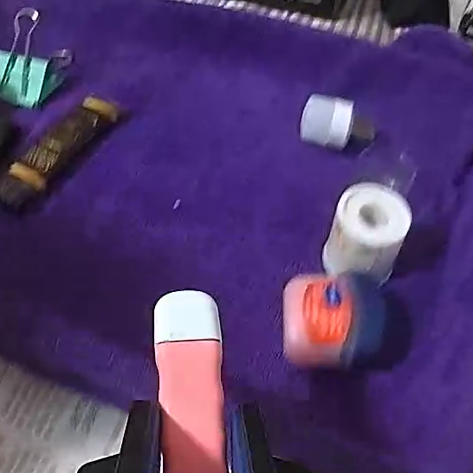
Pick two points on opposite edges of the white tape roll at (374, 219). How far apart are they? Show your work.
Physical size: about 2.7 cm
Edges: (333, 222), (402, 245)
Apparent size = sqrt((402 - 333)^2 + (245 - 222)^2) = 73 px
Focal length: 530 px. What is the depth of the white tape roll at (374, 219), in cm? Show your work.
Depth = focal length * physical size / apparent size = 530 * 2.7 / 73 = 19.6 cm
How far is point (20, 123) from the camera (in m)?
0.272
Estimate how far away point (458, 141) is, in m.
0.229
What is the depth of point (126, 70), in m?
0.292
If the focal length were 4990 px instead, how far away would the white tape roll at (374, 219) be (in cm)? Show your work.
Depth = focal length * physical size / apparent size = 4990 * 2.7 / 73 = 184.6 cm
